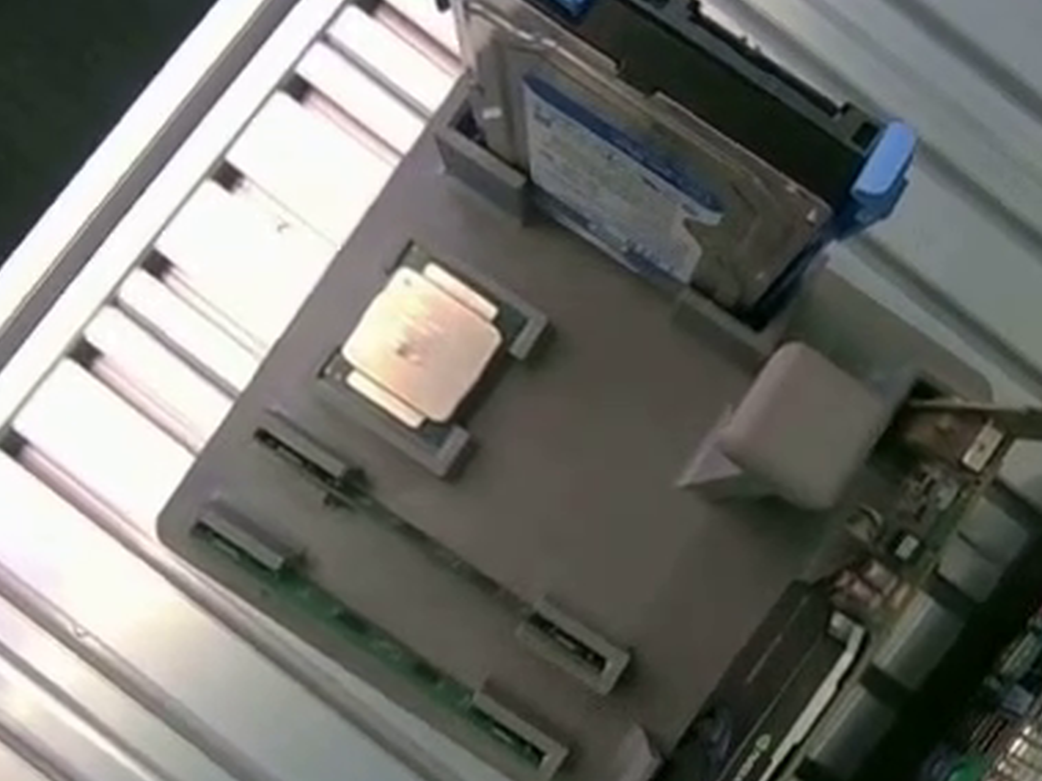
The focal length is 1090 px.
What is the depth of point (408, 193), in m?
0.37
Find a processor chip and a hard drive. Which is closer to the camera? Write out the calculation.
Processor chip: pixel (424, 345), depth ≈ 35.9 cm
Hard drive: pixel (663, 138), depth ≈ 24.6 cm
Depths: 24.6 < 35.9
Answer: hard drive
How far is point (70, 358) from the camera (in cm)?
37.6
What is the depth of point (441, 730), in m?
0.37
